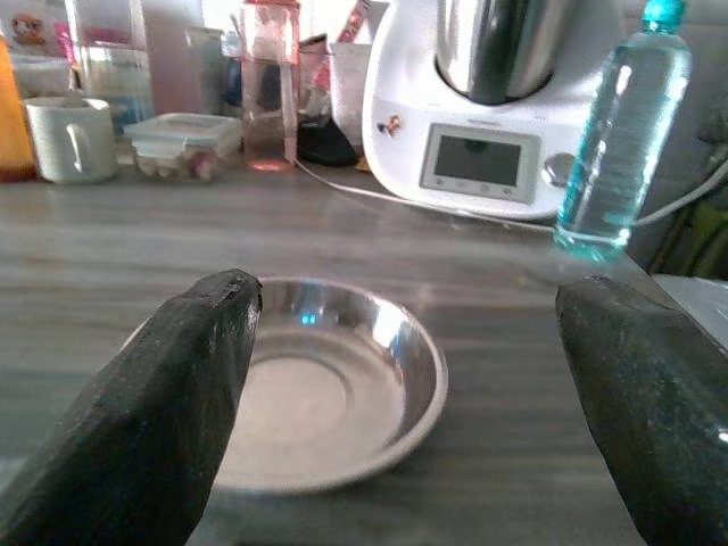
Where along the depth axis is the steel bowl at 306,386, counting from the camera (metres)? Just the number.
0.245

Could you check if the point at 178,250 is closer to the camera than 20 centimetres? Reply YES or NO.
NO.

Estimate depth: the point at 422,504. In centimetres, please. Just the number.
19.1

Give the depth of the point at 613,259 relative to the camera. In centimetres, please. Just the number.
45.0

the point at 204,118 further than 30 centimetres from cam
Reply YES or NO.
YES.

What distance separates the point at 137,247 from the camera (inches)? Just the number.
15.4

